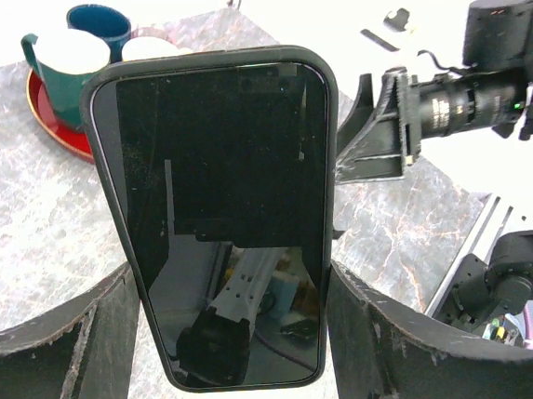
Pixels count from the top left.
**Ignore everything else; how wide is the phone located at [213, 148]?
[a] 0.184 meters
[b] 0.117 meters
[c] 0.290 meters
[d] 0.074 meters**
d

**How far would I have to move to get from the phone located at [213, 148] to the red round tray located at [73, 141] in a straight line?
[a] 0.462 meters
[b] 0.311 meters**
a

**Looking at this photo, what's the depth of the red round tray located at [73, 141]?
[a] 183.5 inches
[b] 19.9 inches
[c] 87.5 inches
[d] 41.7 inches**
b

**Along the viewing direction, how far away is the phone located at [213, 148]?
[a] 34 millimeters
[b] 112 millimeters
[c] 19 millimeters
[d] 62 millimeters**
b

